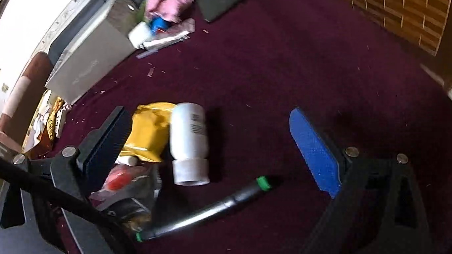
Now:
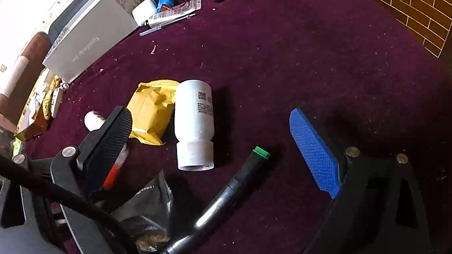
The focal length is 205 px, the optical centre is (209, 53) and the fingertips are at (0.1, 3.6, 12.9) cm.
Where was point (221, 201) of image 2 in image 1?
[215, 211]
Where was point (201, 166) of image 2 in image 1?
[197, 181]
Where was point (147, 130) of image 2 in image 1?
[147, 148]
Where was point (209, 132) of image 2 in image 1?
[203, 151]
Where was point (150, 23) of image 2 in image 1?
[146, 46]
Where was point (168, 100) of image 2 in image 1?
[166, 121]
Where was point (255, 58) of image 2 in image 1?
[246, 77]
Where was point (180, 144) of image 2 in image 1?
[176, 161]
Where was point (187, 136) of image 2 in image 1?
[182, 154]
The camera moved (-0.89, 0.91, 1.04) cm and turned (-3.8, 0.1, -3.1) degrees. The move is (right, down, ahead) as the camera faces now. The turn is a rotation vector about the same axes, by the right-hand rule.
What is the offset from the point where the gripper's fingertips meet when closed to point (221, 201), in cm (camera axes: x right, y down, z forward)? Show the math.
Same point in image 1: (215, 211)
Lens distortion: too large to triangulate
Estimated depth ≈ 11.9 cm
Right of the camera ≈ 0.9 cm
Down from the camera ≈ 10.7 cm
From the fingertips = (right, down, depth) − fingertips = (0.9, 10.7, 11.9) − (0.1, 3.6, 12.9) = (0.8, 7.1, -1.0) cm
Would the fingertips close on that exact spot? no
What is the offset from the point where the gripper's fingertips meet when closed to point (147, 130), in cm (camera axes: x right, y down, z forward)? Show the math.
Same point in image 1: (147, 148)
Lens distortion: too large to triangulate
Estimated depth ≈ 18.2 cm
Right of the camera ≈ -5.9 cm
Down from the camera ≈ 7.4 cm
From the fingertips = (right, down, depth) − fingertips = (-5.9, 7.4, 18.2) − (0.1, 3.6, 12.9) = (-6.0, 3.8, 5.3) cm
Would the fingertips close on that exact spot? no
